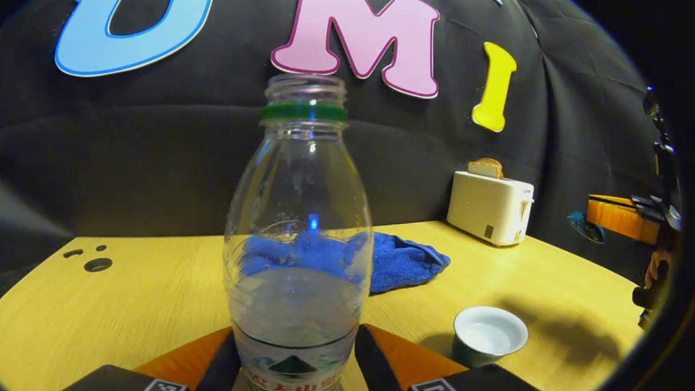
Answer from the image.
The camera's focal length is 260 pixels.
Prompt: Is pixel column 150, row 185 in excess of 15 centimeters from the lens?
Response: Yes.

Prompt: Is pixel column 469, row 305 in excess of 50 centimeters from the lens?
Response: No.

Prompt: Is the teacup near column 489, row 333 in excess of 9.8 centimeters from the lens?
Response: Yes.

Prompt: Is pixel column 287, row 156 in excess of 20 centimeters from the lens?
Response: No.

Prompt: Is pixel column 476, row 186 in excess of 30 centimeters from the lens?
Response: Yes.

